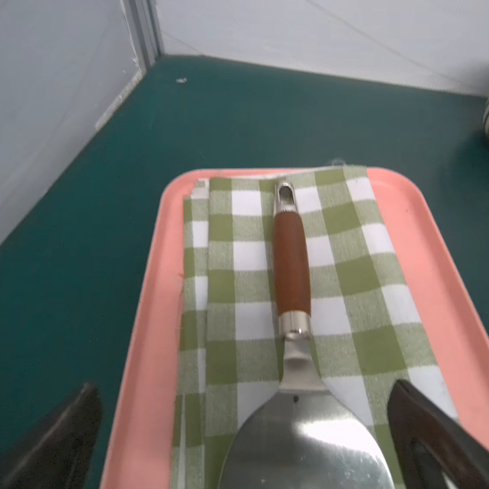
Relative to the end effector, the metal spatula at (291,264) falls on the right.
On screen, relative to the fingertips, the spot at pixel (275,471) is lower.
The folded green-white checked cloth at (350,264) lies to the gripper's right.
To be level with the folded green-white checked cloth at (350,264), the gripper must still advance 11.6 cm.
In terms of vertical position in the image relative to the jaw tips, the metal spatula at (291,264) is further up.
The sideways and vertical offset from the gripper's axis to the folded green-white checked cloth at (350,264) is 7.6 cm right and 2.2 cm down.
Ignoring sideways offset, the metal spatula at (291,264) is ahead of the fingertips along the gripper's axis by 10.3 cm.
